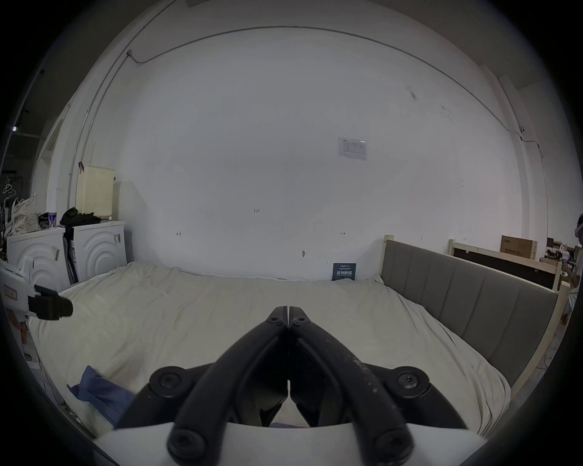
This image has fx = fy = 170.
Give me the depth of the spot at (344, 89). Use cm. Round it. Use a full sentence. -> The spot at (344, 89) has a depth from the camera of 108 centimeters.
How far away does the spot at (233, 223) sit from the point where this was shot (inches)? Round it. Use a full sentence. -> In this image, the depth of the spot at (233, 223) is roughly 47 inches.
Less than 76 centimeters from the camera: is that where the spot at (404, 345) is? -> yes
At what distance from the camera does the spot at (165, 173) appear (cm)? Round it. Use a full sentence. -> From where the picture was taken, the spot at (165, 173) is about 114 centimeters away.
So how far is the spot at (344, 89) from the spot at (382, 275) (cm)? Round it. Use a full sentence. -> The distance of the spot at (344, 89) from the spot at (382, 275) is about 153 centimeters.
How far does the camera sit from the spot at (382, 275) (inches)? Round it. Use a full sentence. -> The spot at (382, 275) appears at a camera distance of 43 inches.
